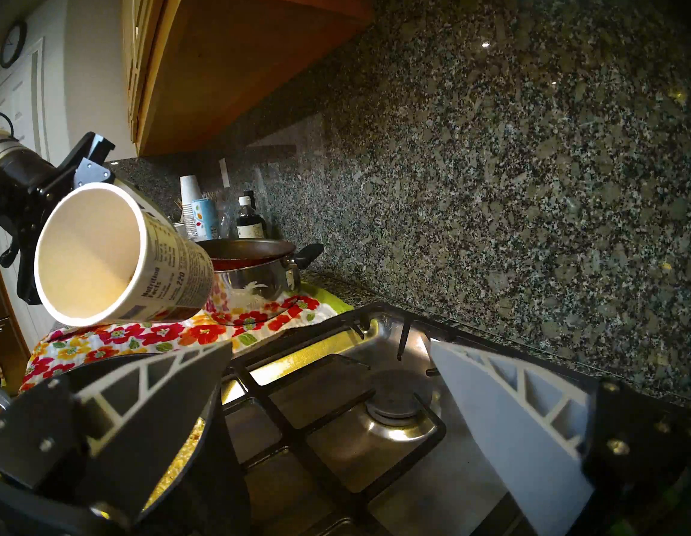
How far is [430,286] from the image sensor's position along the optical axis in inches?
18.25

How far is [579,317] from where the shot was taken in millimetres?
300

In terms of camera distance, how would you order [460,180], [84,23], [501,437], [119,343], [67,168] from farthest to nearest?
[84,23] → [119,343] → [460,180] → [67,168] → [501,437]

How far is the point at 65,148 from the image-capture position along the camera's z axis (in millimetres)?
1078

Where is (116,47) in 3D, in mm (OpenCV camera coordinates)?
(-1121, -1095, 1108)

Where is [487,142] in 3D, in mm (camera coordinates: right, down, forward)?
(171, -149, 334)

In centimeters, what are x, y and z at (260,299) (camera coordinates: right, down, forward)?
(-14.1, 5.2, 47.9)

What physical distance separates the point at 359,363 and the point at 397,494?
6.29 inches

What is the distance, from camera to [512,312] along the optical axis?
366 mm

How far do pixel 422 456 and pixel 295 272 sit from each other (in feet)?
1.22

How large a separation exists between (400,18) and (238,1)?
221mm

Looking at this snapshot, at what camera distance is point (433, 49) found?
0.35 m

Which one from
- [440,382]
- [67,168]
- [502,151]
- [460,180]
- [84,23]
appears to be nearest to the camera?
[67,168]

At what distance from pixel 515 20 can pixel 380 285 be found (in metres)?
0.44

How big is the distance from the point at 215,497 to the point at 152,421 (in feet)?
0.28

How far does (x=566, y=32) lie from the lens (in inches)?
8.91

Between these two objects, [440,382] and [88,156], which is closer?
[88,156]

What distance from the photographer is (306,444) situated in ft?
0.72

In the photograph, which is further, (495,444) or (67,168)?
(67,168)

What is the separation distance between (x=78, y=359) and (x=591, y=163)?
742 millimetres

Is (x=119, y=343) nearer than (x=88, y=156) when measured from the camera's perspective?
No

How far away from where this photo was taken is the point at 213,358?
3.71 inches

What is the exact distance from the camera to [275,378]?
1.035 feet
